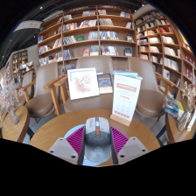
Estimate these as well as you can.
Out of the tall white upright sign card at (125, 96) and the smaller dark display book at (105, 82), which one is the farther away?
the smaller dark display book
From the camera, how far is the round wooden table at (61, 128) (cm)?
31.9 cm
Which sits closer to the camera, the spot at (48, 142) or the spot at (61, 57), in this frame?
the spot at (48, 142)
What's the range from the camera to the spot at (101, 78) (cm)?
81.3 cm
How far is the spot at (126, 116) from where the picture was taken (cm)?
32.6 cm
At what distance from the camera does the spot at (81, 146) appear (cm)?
8.4 cm
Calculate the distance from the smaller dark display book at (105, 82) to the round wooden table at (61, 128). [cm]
62.9 cm
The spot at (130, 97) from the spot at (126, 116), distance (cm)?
10.2 cm
